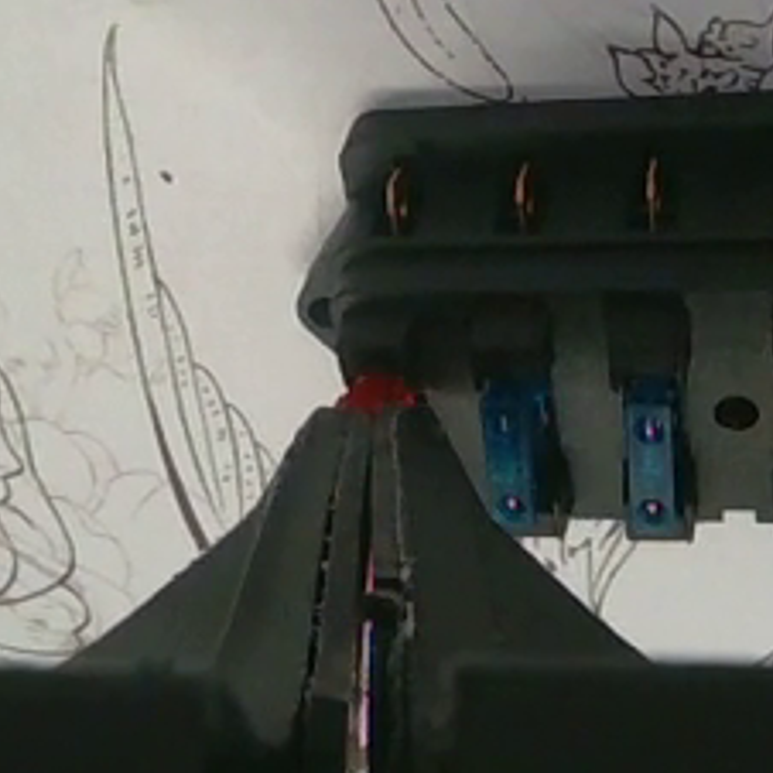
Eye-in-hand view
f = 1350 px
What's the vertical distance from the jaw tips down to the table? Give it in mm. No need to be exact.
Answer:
~39 mm.
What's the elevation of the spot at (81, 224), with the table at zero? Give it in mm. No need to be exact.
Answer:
~0 mm.
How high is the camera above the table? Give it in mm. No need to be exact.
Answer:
~146 mm.
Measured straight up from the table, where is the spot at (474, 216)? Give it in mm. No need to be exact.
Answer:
~15 mm.
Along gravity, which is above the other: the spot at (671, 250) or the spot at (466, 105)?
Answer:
The spot at (671, 250).
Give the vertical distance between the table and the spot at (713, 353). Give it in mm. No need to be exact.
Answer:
~27 mm.
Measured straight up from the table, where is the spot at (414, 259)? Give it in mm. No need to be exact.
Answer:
~22 mm.
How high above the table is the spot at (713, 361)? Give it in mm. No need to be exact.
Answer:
~28 mm.
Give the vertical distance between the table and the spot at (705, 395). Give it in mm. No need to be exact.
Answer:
~28 mm.
